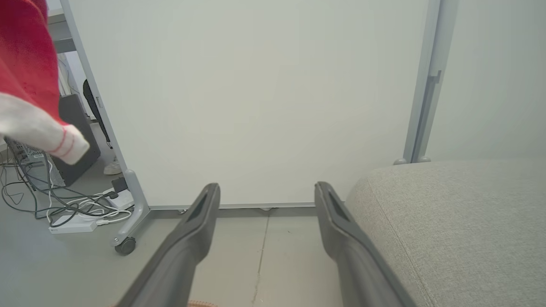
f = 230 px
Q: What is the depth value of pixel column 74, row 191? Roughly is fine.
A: 1195 millimetres
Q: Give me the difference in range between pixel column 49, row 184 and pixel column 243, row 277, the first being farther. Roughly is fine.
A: 467 millimetres
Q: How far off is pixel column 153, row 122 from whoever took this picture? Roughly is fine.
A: 736 millimetres
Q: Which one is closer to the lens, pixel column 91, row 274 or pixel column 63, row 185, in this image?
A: pixel column 91, row 274
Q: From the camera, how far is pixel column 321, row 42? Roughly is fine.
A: 627 millimetres
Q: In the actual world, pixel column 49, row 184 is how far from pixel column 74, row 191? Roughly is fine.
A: 117 millimetres
